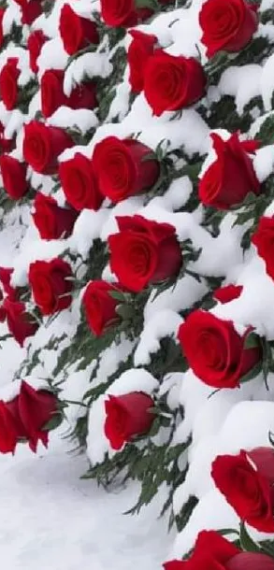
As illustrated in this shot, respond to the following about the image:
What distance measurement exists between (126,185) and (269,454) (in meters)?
0.84

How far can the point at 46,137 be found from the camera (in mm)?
2666

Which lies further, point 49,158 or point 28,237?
point 28,237

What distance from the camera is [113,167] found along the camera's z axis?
2.06m

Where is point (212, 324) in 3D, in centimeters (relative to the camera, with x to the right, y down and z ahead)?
(13, 7, 154)

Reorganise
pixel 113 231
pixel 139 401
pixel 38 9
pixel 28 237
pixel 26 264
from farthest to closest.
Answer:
1. pixel 38 9
2. pixel 28 237
3. pixel 26 264
4. pixel 113 231
5. pixel 139 401

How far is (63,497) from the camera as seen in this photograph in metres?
2.30

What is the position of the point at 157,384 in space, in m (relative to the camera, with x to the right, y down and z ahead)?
(0.05, 0.23, 2.03)

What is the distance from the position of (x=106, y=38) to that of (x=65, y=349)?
115 centimetres

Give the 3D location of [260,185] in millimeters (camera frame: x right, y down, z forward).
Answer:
(259, -209, 1810)

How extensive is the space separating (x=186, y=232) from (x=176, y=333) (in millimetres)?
240

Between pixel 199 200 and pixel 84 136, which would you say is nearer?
pixel 199 200

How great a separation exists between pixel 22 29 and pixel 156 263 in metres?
3.30

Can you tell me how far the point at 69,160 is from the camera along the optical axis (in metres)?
2.30

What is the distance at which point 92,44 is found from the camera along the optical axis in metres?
2.99

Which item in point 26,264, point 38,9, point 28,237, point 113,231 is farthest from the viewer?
point 38,9

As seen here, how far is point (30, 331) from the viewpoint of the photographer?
271 cm

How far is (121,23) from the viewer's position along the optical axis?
2564mm

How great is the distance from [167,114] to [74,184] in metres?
0.31

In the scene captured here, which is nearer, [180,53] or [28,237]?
[180,53]

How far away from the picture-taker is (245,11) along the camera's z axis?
2013 millimetres

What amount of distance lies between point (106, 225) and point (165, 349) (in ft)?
1.53

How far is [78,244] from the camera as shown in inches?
98.3
